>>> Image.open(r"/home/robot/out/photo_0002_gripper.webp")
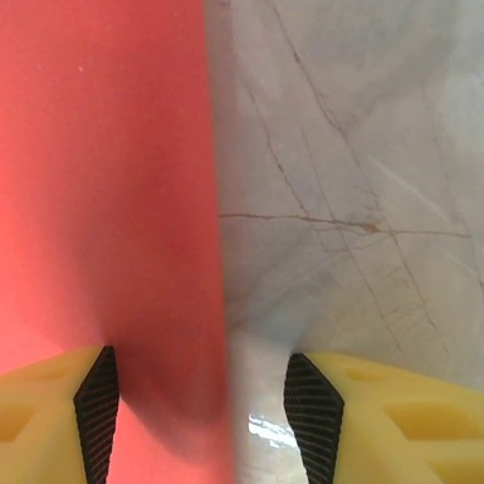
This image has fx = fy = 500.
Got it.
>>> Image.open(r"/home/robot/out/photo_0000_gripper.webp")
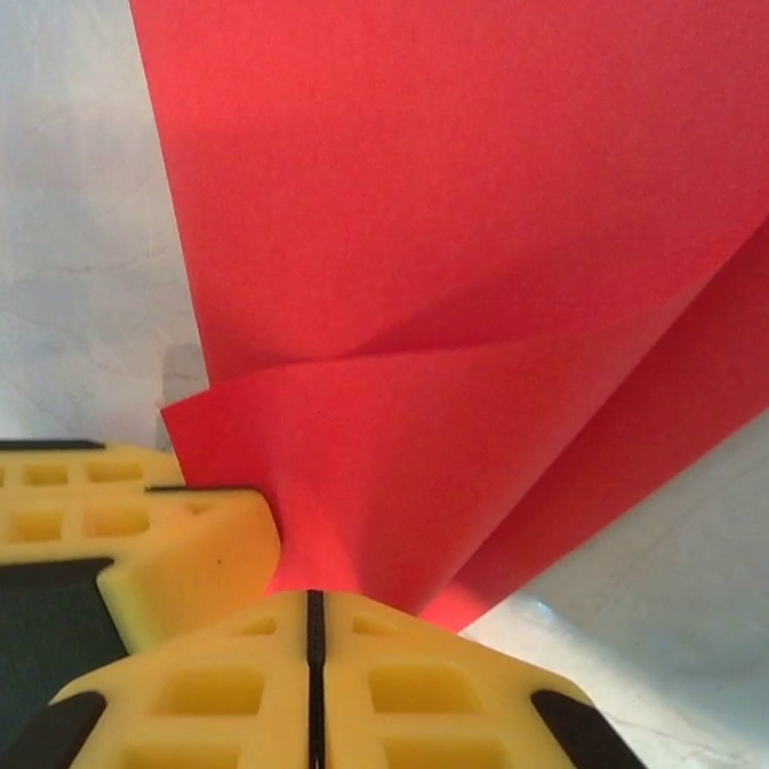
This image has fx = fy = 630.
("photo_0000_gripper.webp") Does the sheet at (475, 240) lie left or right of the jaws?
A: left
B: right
B
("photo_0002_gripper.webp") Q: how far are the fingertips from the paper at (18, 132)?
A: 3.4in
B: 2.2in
B
